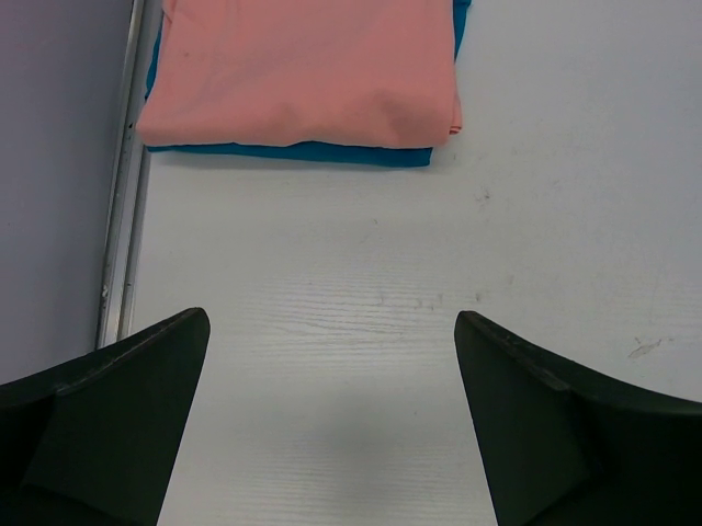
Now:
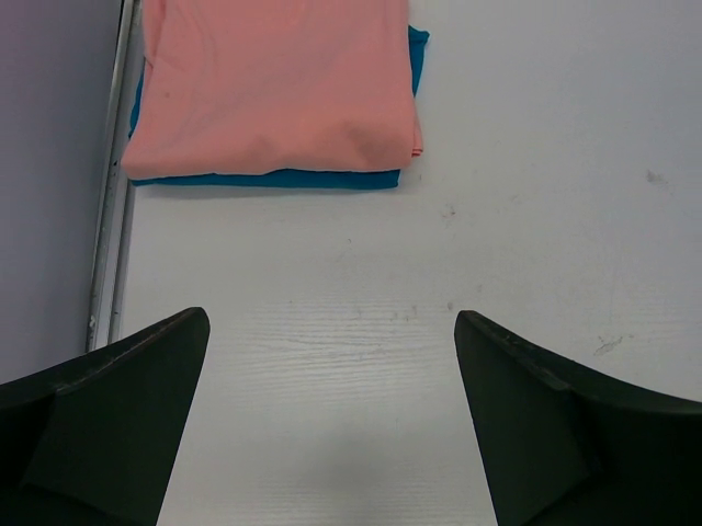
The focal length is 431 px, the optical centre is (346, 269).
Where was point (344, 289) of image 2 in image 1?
[367, 273]
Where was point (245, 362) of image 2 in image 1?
[260, 343]
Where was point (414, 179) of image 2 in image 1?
[448, 158]
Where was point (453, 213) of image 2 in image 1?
[488, 196]
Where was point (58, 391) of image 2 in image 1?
on the gripper
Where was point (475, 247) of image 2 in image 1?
[509, 234]
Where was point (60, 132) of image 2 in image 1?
[73, 90]
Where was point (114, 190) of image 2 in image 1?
[129, 154]
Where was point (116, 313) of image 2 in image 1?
[129, 285]
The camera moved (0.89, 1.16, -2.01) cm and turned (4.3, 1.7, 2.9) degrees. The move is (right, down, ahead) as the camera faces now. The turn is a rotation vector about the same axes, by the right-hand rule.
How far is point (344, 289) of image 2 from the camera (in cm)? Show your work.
Match in image 1: (367, 273)
Lens distortion: small
With the camera's turn undone = (367, 273) rotated by (-4.3, -1.7, -2.9) degrees = (355, 305)
Shift in y = 305 - 289 = 16 px
Pixels from centre = 305 - 269 = 36 px
Depth = (focal length * move down - pixels from centre * move ahead) / shift = (431 * 1.16 - 36 * (-2.01)) / 16 = (499.96 - (-72.36)) / 16 = 572.32 / 16 = 35.8 cm
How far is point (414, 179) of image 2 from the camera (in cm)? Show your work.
Match in image 1: (448, 158)
Lens distortion: small
With the camera's turn undone = (448, 158) rotated by (-4.3, -1.7, -2.9) degrees = (428, 188)
Shift in x = 428 - 414 = 14 px
Pixels from centre = 428 - 346 = 82 px
Depth = (focal length * move right - pixels from centre * move ahead) / shift = (431 * 0.89 - 82 * (-2.01)) / 14 = (383.59 - (-164.82)) / 14 = 548.41 / 14 = 39.2 cm
